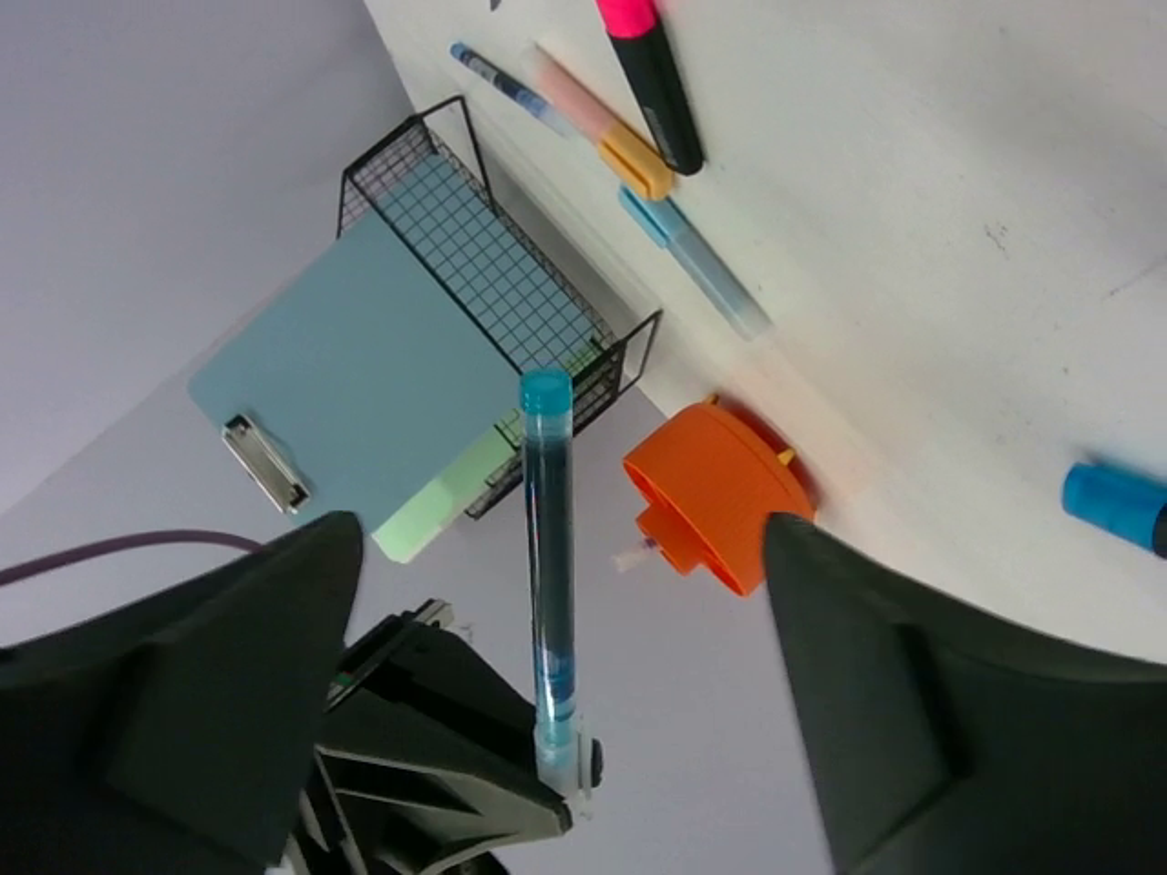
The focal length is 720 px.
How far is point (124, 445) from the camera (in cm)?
88.4
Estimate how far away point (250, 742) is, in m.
0.10
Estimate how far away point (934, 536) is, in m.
0.42
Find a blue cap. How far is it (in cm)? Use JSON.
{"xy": [1120, 502], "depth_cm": 24.2}
